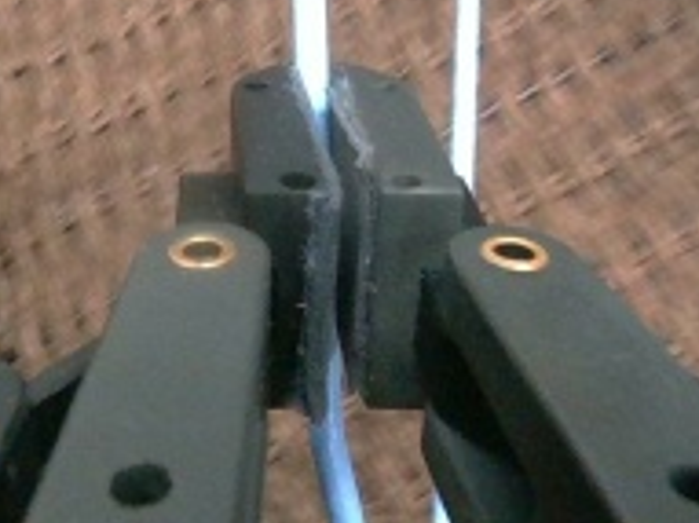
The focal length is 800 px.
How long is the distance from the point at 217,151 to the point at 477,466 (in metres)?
0.152

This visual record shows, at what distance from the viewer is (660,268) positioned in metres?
0.213

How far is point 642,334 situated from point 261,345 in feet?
0.109

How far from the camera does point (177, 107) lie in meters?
0.220

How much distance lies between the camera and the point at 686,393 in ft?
0.218

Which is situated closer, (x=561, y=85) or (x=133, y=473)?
(x=133, y=473)

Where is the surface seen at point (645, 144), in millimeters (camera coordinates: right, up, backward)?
(79, 32, -223)

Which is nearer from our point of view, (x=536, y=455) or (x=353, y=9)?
(x=536, y=455)

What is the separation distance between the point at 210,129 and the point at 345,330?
0.445ft

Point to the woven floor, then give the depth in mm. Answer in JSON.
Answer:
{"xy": [671, 133], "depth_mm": 224}

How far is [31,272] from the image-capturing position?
20.4cm

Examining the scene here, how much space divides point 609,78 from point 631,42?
1.4cm

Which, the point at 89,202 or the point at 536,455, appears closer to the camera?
the point at 536,455

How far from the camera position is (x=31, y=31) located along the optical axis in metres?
0.225

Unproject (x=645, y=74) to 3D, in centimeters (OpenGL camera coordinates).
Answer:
(8.2, 5.3, -22.9)

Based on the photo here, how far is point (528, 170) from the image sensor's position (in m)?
0.219

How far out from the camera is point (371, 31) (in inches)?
9.04

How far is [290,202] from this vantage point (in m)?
0.088
